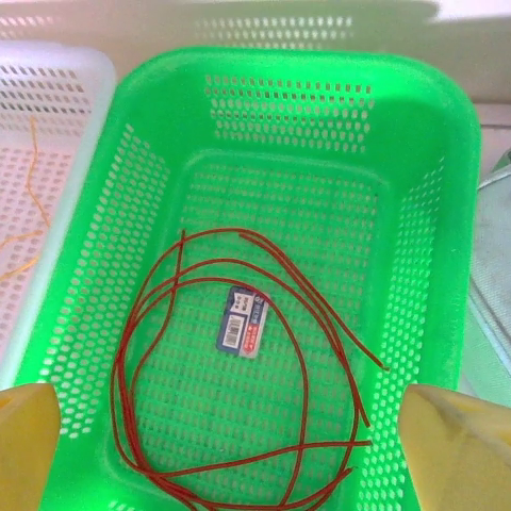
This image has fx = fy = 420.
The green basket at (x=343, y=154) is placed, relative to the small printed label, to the right in this shot.
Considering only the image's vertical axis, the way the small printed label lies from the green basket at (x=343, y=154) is down.
